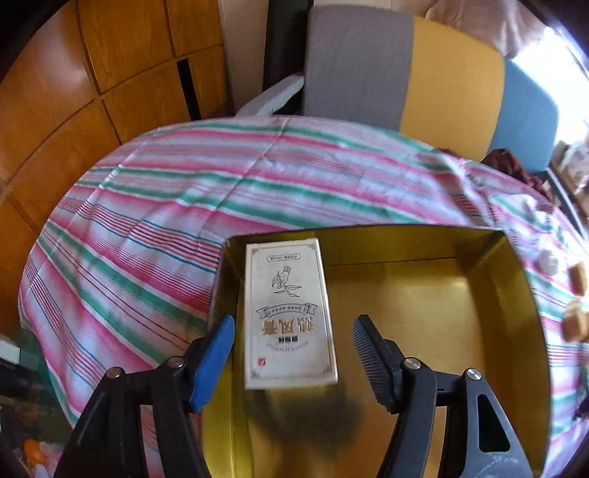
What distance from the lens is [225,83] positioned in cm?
89.2

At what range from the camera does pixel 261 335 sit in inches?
4.96

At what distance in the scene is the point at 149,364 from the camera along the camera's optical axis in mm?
159

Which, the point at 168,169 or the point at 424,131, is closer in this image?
the point at 168,169

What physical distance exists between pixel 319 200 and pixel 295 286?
14.2 centimetres

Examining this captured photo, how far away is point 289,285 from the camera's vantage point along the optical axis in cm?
14.2

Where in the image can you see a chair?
(405, 70)

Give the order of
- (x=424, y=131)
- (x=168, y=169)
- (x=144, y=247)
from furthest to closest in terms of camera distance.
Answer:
1. (x=424, y=131)
2. (x=168, y=169)
3. (x=144, y=247)

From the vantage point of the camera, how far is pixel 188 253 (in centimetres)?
22.3

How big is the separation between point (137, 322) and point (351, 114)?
2.878 feet

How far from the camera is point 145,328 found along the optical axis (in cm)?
17.8

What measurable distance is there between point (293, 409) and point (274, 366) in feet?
0.197

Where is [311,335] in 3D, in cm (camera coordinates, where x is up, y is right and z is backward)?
(-4.5, 1.1, -12.4)

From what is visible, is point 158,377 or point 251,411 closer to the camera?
point 158,377

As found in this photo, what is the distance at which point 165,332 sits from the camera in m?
0.177

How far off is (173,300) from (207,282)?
0.130 ft

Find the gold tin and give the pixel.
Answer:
(515, 331)

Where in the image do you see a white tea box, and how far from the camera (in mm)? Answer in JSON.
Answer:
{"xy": [289, 313], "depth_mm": 132}

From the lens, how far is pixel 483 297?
0.573 feet

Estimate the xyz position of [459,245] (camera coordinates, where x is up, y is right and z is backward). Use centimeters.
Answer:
(1.2, 16.5, -17.9)
